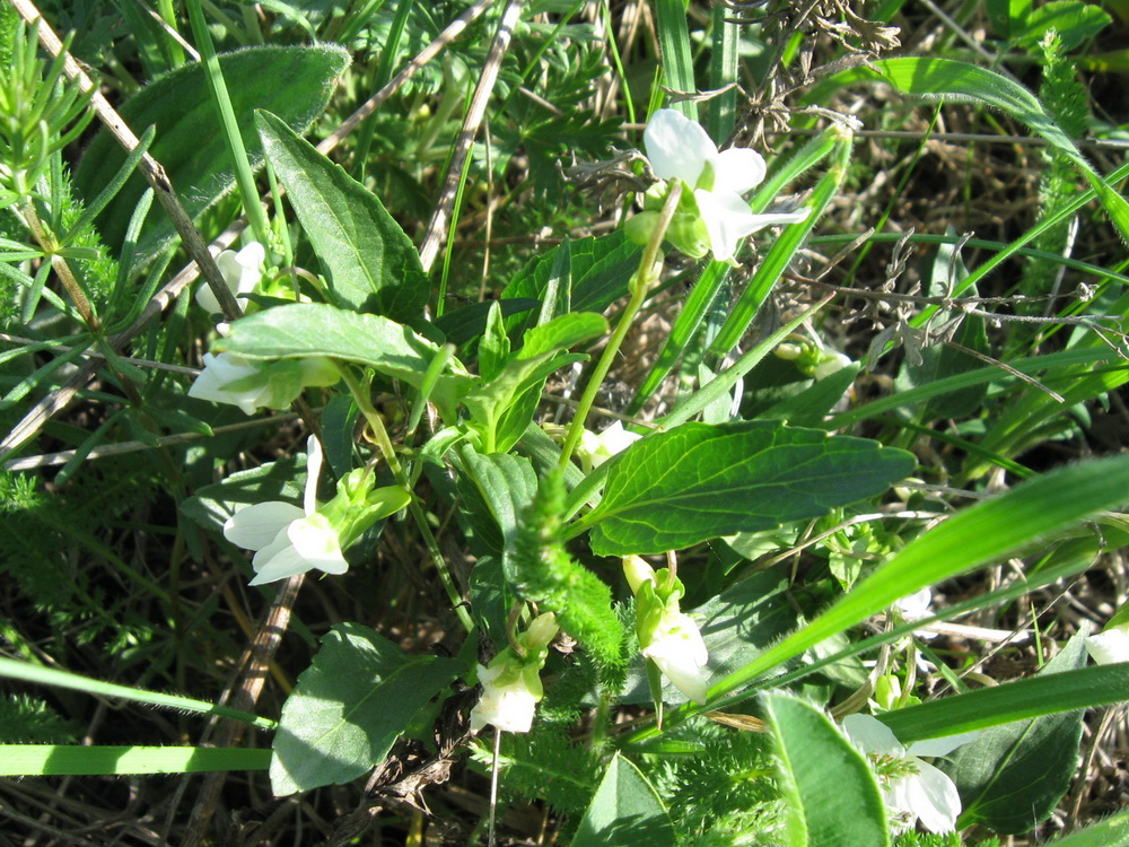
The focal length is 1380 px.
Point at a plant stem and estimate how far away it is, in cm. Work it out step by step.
Location: (626, 319)
Edges: (560, 465), (680, 181)
Size in pixels = √((680 − 560)² + (465 − 181)²) = 308 px
Actual size ≈ 3.5 cm
Depth = focal length × actual size / size in pixels = 1380 × 3.5 / 308 = 15.7 cm
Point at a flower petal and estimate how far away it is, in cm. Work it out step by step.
Location: (680, 654)
Edges: (664, 612), (698, 701)
Size in pixels = √((698 − 664)² + (701 − 612)²) = 95 px
Actual size ≈ 1.2 cm
Depth = focal length × actual size / size in pixels = 1380 × 1.2 / 95 = 17.4 cm
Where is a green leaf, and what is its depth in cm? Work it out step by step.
Location: (732, 482)
Edges: (572, 526), (908, 455)
Size in pixels = √((908 − 572)² + (526 − 455)²) = 343 px
Actual size ≈ 4.0 cm
Depth = focal length × actual size / size in pixels = 1380 × 4.0 / 343 = 16.1 cm
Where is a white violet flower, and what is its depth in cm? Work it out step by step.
Location: (708, 185)
Edges: (656, 113), (746, 235)
Size in pixels = √((746 − 656)² + (235 − 113)²) = 152 px
Actual size ≈ 1.7 cm
Depth = focal length × actual size / size in pixels = 1380 × 1.7 / 152 = 15.4 cm
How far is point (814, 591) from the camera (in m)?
0.208
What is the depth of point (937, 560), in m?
0.142
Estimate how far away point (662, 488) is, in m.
0.165
